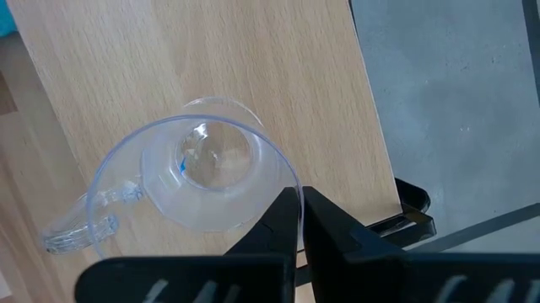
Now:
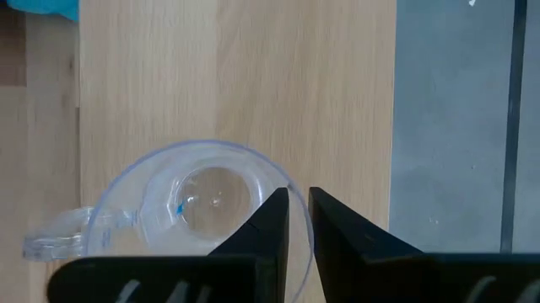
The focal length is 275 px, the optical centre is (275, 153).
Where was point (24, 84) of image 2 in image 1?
[15, 110]
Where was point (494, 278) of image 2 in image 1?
on the gripper
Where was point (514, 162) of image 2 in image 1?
[539, 38]
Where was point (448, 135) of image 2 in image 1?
[456, 34]
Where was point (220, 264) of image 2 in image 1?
on the gripper
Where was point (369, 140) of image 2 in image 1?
[333, 39]
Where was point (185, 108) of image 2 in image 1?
[142, 66]
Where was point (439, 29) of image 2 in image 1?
out of view
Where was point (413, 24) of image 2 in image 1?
out of view
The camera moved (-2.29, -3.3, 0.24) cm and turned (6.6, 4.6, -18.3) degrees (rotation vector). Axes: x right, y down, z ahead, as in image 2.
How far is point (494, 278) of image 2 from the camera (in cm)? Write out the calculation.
Same point in image 1: it moves with the camera, so can't triangulate
Estimated depth ≈ 3.6 cm
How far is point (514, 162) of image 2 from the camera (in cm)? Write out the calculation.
Same point in image 1: (539, 38)
Lens distortion: small
With the camera's turn undone = (539, 38) rotated by (-6.6, -4.6, 18.3) degrees = (510, 156)
Parallax in y = 156 - 162 = -6 px, too small to triangulate
Estimated depth ≈ 126.7 cm
